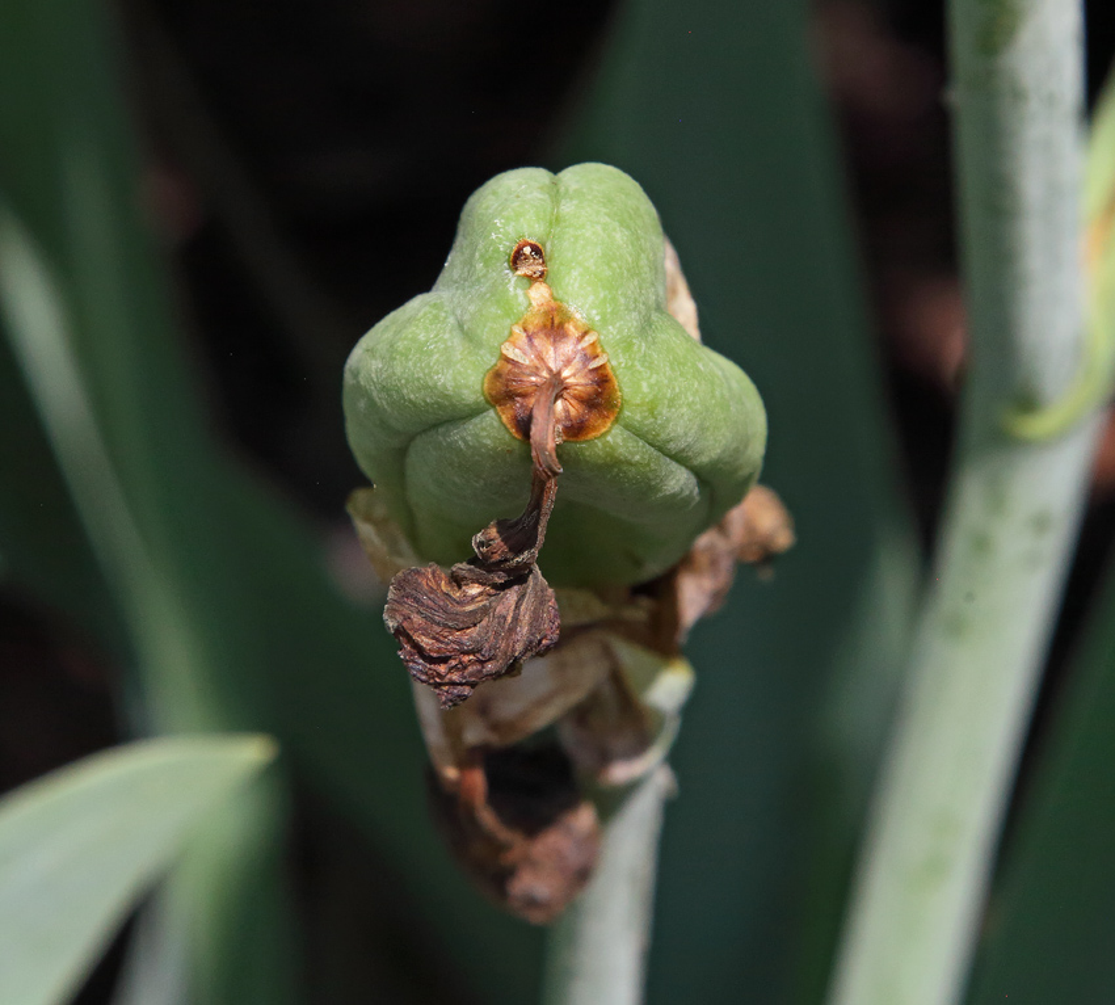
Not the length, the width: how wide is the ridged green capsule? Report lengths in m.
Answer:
about 0.027 m
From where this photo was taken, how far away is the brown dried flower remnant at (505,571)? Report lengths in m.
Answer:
about 0.140 m
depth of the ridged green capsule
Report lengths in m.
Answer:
about 0.137 m
